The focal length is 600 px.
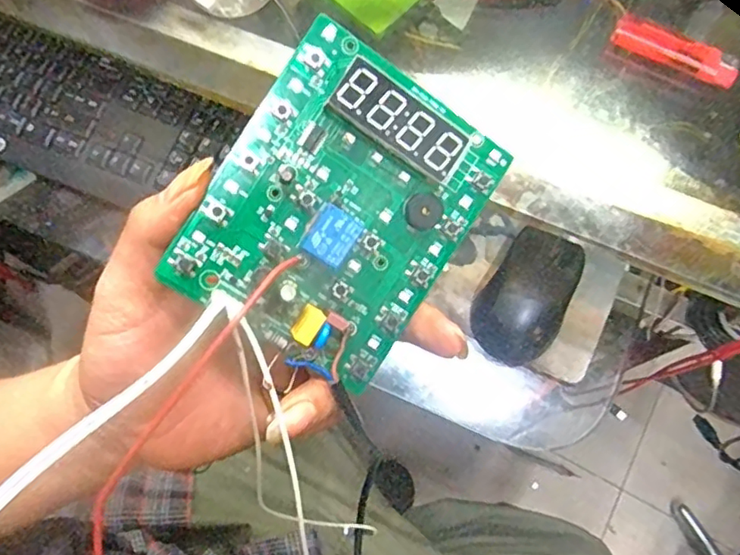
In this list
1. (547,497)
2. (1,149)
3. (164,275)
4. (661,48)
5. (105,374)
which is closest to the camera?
(164,275)

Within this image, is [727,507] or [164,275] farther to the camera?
[727,507]

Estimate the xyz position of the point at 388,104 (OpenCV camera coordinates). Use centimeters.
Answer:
(0.7, -6.1, 21.3)

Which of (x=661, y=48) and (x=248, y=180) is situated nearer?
(x=248, y=180)

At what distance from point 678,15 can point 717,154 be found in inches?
5.03

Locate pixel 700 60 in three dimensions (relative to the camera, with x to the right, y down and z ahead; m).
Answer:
(0.213, -0.140, 0.388)

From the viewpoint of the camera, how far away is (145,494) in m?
0.472

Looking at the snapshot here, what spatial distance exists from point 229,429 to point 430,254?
12.4 centimetres

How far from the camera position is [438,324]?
22.6 centimetres

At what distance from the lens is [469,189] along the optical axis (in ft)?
0.778

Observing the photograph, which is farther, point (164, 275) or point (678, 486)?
point (678, 486)

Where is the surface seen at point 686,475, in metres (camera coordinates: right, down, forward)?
(0.610, 0.381, 1.160)

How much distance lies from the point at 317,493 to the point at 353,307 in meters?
0.351

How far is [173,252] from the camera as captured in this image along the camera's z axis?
0.705 feet

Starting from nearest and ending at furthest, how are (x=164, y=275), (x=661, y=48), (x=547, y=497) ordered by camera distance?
(x=164, y=275) → (x=661, y=48) → (x=547, y=497)

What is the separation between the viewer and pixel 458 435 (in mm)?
1125

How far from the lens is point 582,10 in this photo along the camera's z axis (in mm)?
506

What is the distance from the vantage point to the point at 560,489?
115.1 cm

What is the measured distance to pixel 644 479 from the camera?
1163mm

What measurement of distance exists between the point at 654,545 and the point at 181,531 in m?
1.007

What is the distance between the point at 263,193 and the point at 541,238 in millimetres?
283

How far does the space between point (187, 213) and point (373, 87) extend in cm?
7.9

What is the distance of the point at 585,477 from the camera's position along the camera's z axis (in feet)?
3.828
